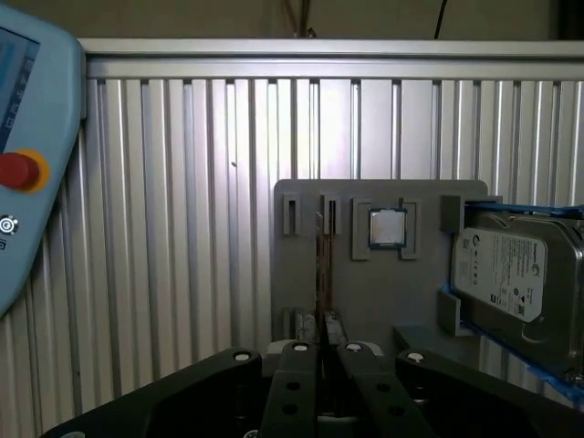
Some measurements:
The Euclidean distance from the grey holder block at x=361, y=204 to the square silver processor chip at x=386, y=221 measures 1 in.
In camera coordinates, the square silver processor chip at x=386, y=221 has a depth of 13 in.
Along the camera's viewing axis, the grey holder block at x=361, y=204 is 13 in out.
